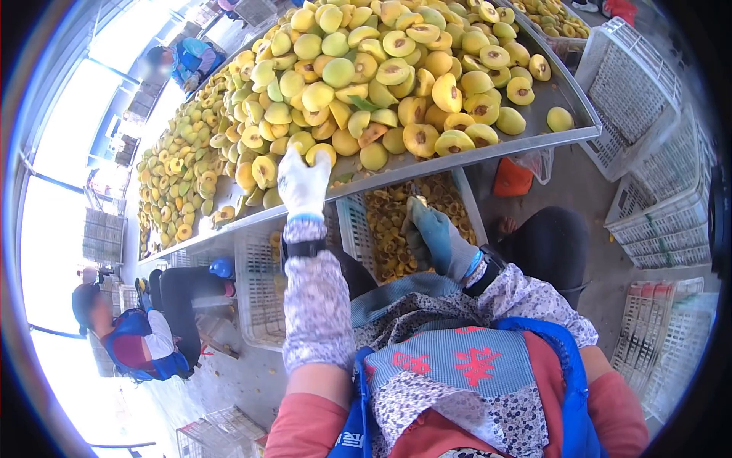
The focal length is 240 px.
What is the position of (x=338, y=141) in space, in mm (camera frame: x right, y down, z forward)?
(-66, -166, 474)

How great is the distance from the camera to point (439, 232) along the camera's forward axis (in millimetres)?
322

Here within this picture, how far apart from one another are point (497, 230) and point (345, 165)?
513mm

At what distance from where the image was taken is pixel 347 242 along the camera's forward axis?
59.9 cm

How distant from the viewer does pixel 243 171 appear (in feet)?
1.666

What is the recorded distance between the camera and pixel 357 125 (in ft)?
1.378

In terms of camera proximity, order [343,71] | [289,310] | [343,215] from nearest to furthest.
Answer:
1. [289,310]
2. [343,71]
3. [343,215]

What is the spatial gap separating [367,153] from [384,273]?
35.4cm

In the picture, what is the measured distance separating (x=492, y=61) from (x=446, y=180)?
360 millimetres

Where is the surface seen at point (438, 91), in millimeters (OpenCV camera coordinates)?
(119, -224, 351)

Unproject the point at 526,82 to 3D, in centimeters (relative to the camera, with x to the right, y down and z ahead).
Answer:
(31.0, -27.3, 32.7)

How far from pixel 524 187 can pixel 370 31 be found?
1.840 feet

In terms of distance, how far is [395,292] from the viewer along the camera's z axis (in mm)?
457

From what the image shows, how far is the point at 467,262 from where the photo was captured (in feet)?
0.984

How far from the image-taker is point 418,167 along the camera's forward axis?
382 mm

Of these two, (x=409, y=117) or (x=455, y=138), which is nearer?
(x=455, y=138)

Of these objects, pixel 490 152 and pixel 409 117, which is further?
pixel 409 117

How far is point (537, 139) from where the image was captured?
30.3 centimetres

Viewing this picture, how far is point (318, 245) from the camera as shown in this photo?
35.2 centimetres

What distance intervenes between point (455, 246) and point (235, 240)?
76.5cm

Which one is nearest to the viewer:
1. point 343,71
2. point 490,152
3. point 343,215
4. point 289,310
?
point 289,310

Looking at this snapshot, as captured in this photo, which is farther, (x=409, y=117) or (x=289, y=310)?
(x=409, y=117)

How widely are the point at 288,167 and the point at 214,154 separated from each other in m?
0.569
